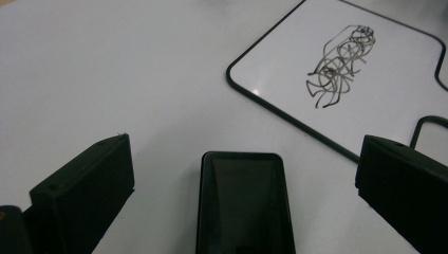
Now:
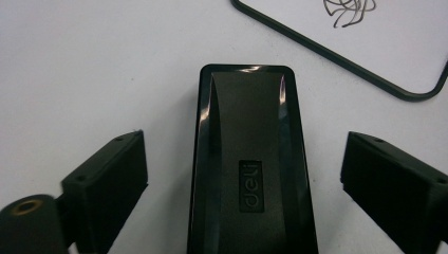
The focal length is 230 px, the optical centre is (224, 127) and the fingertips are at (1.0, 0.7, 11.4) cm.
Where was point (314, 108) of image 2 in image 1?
[300, 184]
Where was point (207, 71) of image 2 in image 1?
[208, 157]
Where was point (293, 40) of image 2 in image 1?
[281, 118]
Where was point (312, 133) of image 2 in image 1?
[299, 210]
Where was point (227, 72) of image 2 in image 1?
[226, 159]
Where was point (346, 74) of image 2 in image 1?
[327, 151]
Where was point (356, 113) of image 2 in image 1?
[338, 189]
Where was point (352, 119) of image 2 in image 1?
[334, 195]
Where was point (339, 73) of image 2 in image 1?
[322, 150]
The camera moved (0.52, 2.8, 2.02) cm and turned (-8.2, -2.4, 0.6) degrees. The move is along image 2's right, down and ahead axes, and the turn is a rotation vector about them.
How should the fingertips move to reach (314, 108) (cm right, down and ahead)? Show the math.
In image 1: (300, 184)
Lens distortion: small
Without the rotation = (300, 184) rotated by (8.2, 2.4, -0.6) degrees = (309, 150)
Shift in y = 150 - 108 = 42 px
Pixels from centre = 150 - 127 = 23 px
Depth = (focal length · move down - pixels from centre · move ahead) / shift = (230 · 2.8 - 23 · 2.02) / 42 = (644 - 46.46) / 42 = 597.54 / 42 = 14.2 cm
Right of the camera = (x - centre x) · depth / focal length = (314 - 224) · 14.2 / 230 = 5.6 cm
Down from the camera = (y - centre y) · depth / focal length = (108 - 127) · 14.2 / 230 = -1.2 cm
Offset = (right, down, depth) - fingertips = (5.6, -1.2, 14.2) - (1.0, 0.7, 11.4) = (4.6, -1.9, 2.8) cm
Between the fingers? no
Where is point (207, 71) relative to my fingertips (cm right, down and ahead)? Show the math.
In image 1: (208, 157)
Lens distortion: small
Without the rotation = (208, 157) rotated by (8.2, 2.4, -0.6) degrees = (218, 124)
Shift in y = 124 - 71 = 53 px
Pixels from centre = 124 - 127 = -3 px
Depth = (focal length · move down - pixels from centre · move ahead) / shift = (230 · 2.8 - (-3) · 2.02) / 53 = (644 - (-6.06)) / 53 = 650.06 / 53 = 12.3 cm
Right of the camera = (x - centre x) · depth / focal length = (207 - 224) · 12.3 / 230 = -0.9 cm
Down from the camera = (y - centre y) · depth / focal length = (71 - 127) · 12.3 / 230 = -3.0 cm
Offset = (right, down, depth) - fingertips = (-0.9, -3.0, 12.3) - (1.0, 0.7, 11.4) = (-1.9, -3.7, 0.9) cm
Between the fingers? no
